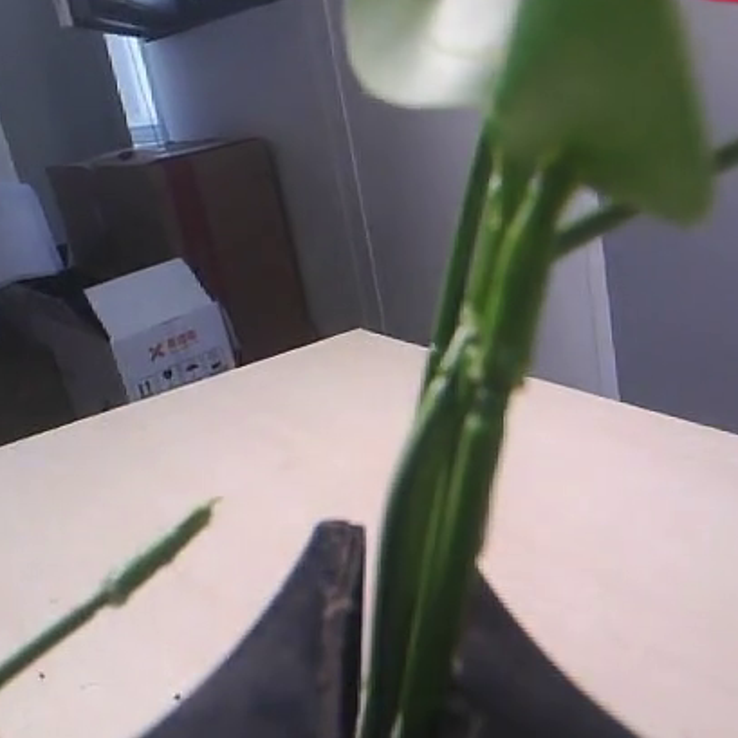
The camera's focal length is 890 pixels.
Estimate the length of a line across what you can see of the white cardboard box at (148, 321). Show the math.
True size ~ 32.4 cm
Opposite edges: (51, 351), (213, 301)
Apparent size = sqrt((213 - 51)**2 + (351 - 301)**2) = 170 px
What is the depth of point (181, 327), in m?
1.574
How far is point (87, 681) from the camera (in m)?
0.428
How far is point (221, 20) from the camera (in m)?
1.816
